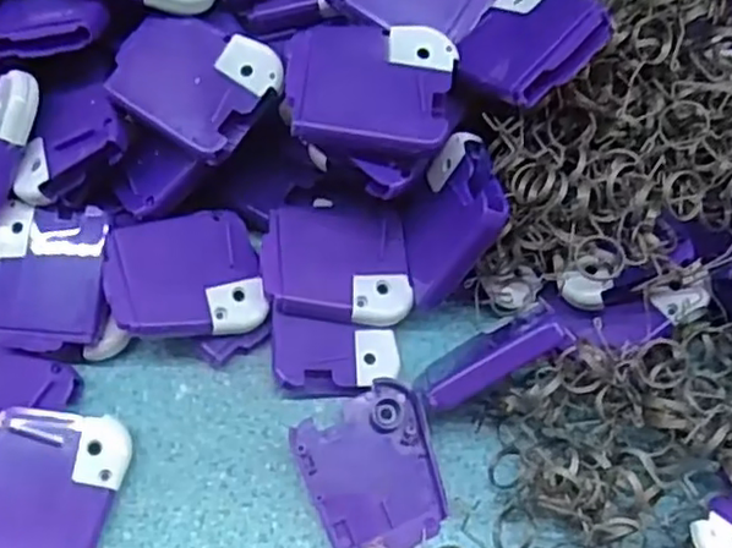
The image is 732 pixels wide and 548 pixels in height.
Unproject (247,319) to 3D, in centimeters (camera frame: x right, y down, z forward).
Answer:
(-4.9, 1.9, 31.9)

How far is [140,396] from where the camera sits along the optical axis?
321 mm

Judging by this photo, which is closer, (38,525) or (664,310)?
(38,525)

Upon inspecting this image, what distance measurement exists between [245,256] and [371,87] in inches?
3.55

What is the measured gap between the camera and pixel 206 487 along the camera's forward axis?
303mm

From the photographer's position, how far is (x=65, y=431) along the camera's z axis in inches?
11.47

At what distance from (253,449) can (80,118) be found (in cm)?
15.3

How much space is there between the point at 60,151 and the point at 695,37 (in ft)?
0.849

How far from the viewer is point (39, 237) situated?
0.317 meters

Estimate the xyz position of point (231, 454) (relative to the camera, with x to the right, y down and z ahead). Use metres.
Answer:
(-0.054, 0.073, 0.309)

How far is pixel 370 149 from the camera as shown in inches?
11.27

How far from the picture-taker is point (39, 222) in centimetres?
31.8

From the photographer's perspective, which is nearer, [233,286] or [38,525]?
[38,525]

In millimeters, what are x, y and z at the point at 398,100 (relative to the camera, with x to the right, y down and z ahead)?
(12, -64, 283)

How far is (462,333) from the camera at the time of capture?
0.335m

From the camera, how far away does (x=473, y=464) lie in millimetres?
307

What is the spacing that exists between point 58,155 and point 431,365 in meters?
0.176

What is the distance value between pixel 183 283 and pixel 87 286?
3.9 centimetres

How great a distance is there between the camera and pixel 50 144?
31.3cm

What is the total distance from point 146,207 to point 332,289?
8.5 centimetres
